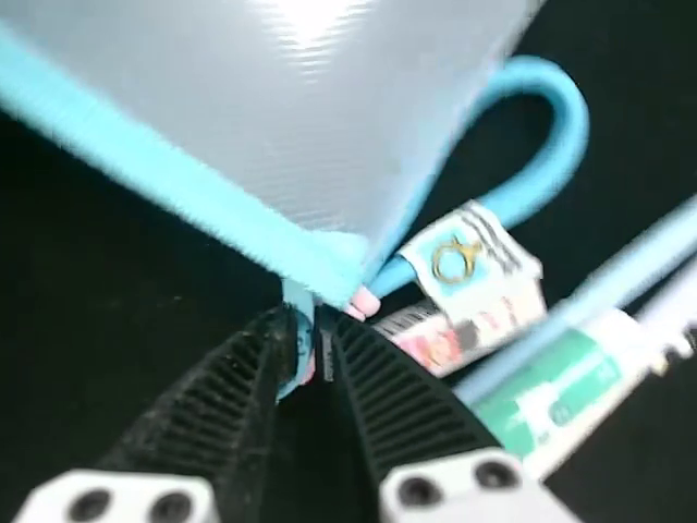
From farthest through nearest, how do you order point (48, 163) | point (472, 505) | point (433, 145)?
point (433, 145) > point (48, 163) > point (472, 505)

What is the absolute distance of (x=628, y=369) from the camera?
14.2 cm

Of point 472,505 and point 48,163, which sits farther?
point 48,163

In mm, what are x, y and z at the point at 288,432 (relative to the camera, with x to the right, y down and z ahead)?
(-15, 50, 140)

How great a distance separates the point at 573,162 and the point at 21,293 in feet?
0.525

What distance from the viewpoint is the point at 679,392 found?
178 mm

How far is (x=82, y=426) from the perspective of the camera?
0.126 meters

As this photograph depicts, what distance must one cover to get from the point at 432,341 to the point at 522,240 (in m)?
0.047

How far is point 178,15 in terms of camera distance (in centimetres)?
12.7

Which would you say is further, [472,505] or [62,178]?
[62,178]

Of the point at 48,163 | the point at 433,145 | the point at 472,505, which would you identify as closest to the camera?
the point at 472,505

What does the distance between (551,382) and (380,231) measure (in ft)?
0.214

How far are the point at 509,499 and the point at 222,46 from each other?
0.121 metres

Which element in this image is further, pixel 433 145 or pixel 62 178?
pixel 433 145

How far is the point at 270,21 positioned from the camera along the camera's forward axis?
0.436 ft

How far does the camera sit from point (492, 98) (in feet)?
0.496

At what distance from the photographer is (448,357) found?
0.140m

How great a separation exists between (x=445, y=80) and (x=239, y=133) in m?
0.063

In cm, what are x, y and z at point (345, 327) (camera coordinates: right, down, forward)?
(0.1, 1.8, 12.1)

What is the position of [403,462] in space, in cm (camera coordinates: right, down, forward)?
(1.0, 3.5, 8.3)

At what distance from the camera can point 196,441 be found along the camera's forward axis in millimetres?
87

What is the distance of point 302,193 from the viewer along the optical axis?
137mm

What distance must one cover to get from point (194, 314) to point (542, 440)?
102 mm
